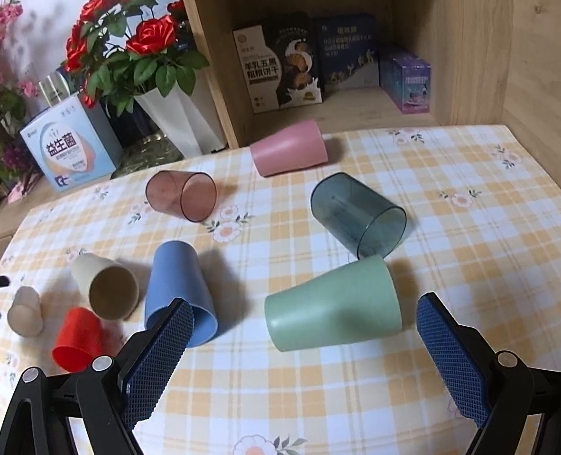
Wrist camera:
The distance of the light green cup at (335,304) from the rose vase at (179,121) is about 45 centimetres.
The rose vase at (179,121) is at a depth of 51 centimetres.
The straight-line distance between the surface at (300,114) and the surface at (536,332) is 61 centimetres.
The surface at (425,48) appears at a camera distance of 48 centimetres.
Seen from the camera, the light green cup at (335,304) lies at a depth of 22 centimetres.
